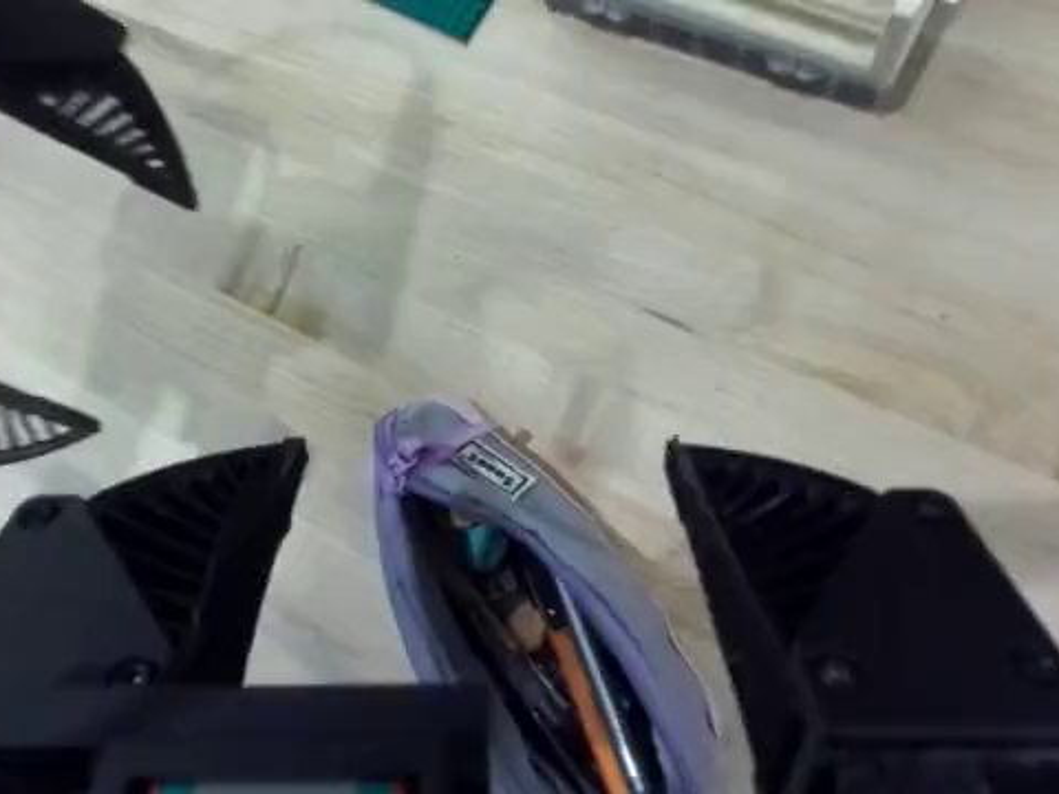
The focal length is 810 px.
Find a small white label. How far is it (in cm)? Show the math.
Pixel: (479, 462)
Edges: (461, 450), (525, 488)
Size in the image = √((525 - 461)² + (488 - 450)²) = 74 px
Actual size ≈ 3.5 cm
Depth = focal length × actual size / size in the image = 810 × 3.5 / 74 = 38.3 cm
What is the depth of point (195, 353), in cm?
48.5
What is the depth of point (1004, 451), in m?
0.366
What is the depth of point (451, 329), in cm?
44.5
